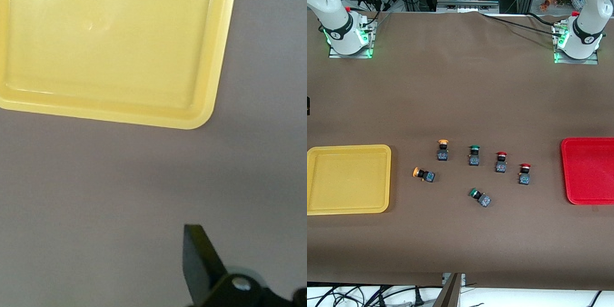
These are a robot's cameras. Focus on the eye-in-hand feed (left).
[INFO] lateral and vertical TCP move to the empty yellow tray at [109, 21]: right 2 centimetres / up 14 centimetres
